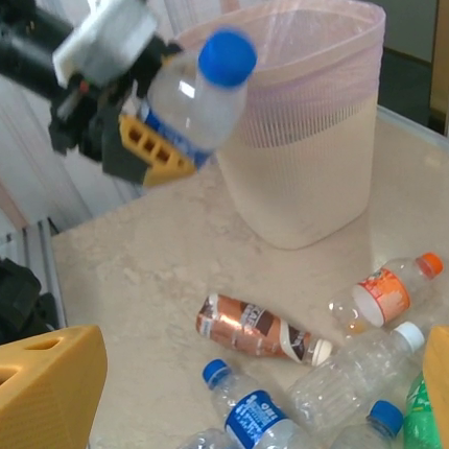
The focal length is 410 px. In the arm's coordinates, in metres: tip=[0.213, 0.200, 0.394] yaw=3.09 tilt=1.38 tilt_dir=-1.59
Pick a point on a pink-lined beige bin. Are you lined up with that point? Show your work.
Pink-lined beige bin: pixel (306, 125)
Where the gripper would land if it went straight down: below the picture
Offset right in the picture ≈ 0.026 m
Offset up in the picture ≈ 0.392 m
Picture right, in the arm's axes = (cos(yaw), sin(yaw)) = (cos(3.09), sin(3.09)) = (-0.999, 0.052)
Picture up, in the arm's axes = (-sin(yaw), cos(yaw)) = (-0.052, -0.999)
Move = offset right × picture right + offset up × picture up = 0.026 × (-0.999, 0.052) + 0.392 × (-0.052, -0.999) = (-0.046, -0.390) m
Goal = tip + move = (0.213, 0.200) + (-0.046, -0.390) = (0.167, -0.190) m
Distance to move = √((-0.046)² + (-0.390)²) = 0.393 m
Lined up (within 0.02 m)? 0.393 ≥ 0.02, so no
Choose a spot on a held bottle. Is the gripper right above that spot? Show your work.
Held bottle: pixel (196, 94)
Where the gripper would land if it went straight down: below the picture
Offset right in the picture ≈ -0.044 m
Offset up in the picture ≈ 0.182 m
Picture right, in the arm's axes = (cos(yaw), sin(yaw)) = (cos(3.09), sin(3.09)) = (-0.999, 0.052)
Picture up, in the arm's axes = (-sin(yaw), cos(yaw)) = (-0.052, -0.999)
Move = offset right × picture right + offset up × picture up = -0.044 × (-0.999, 0.052) + 0.182 × (-0.052, -0.999) = (0.034, -0.184) m
Goal = tip + move = (0.213, 0.200) + (0.034, -0.184) = (0.247, 0.016) m
Distance to move = √(0.034² + (-0.184)²) = 0.187 m
Lined up (within 0.02 m)? 0.187 ≥ 0.02, so no
